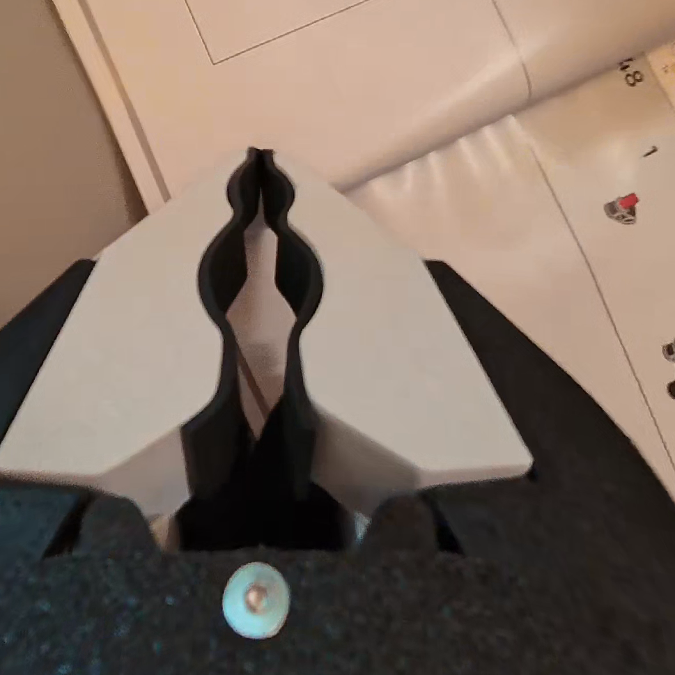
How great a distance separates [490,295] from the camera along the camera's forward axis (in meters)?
0.176

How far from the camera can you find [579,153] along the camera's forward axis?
17.4cm

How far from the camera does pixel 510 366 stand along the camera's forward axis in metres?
0.083

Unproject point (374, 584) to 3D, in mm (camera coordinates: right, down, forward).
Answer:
(3, 21, 58)

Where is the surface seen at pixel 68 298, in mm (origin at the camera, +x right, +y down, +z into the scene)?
(-42, -6, 84)

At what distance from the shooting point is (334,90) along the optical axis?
15.1 centimetres

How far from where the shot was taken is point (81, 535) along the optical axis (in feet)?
0.202

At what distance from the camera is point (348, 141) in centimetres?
15.4

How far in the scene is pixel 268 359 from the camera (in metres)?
0.167

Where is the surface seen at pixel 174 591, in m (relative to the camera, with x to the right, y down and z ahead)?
(-0.015, 0.022, 0.055)

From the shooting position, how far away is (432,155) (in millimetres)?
164

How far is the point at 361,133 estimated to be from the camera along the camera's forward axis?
154 millimetres
